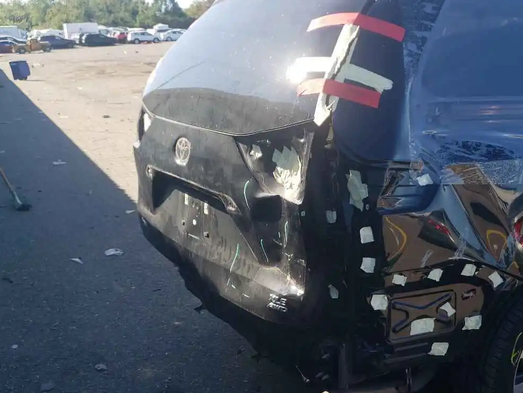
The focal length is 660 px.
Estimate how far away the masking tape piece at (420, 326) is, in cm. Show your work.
Edge pixels: (410, 328), (434, 324)
Actual size ~ 9.4 cm
Size in the image = sqrt((434 - 410)**2 + (328 - 324)**2) = 24 px
Depth = focal length * actual size / size in the image = 660 * 9.4 / 24 = 258.5 cm
